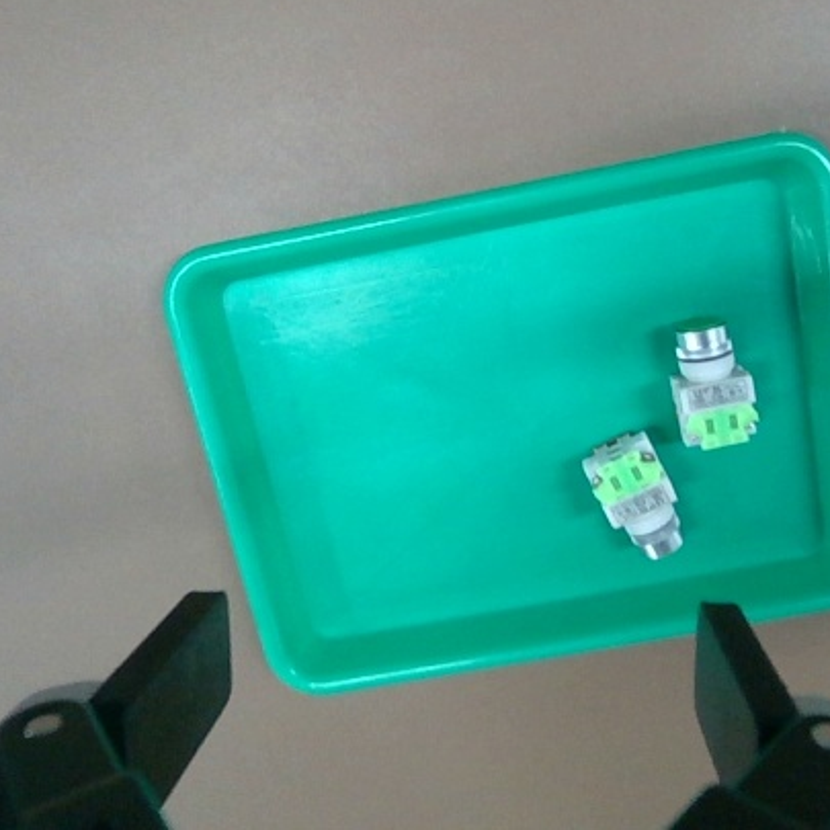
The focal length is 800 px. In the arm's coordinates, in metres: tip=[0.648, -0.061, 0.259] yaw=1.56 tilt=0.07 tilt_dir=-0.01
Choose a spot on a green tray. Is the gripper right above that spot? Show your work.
Green tray: pixel (406, 378)
Spot straight below the gripper: (495, 386)
Gap right in the image ≈ -0.048 m
Gap up in the image ≈ 0.006 m
Image right, in the arm's axes = (cos(yaw), sin(yaw)) = (cos(1.56), sin(1.56)) = (0.011, 1.000)
Image up, in the arm's axes = (-sin(yaw), cos(yaw)) = (-1.000, 0.011)
Move = gap right × image right + gap up × image up = -0.048 × (0.011, 1.000) + 0.006 × (-1.000, 0.011) = (-0.007, -0.048) m
Goal = tip + move = (0.648, -0.061) + (-0.007, -0.048) = (0.641, -0.109) m
Length of the move = √((-0.007)² + (-0.048)²) = 0.049 m
Lined up (within 0.02 m)? 0.049 ≥ 0.02, so no
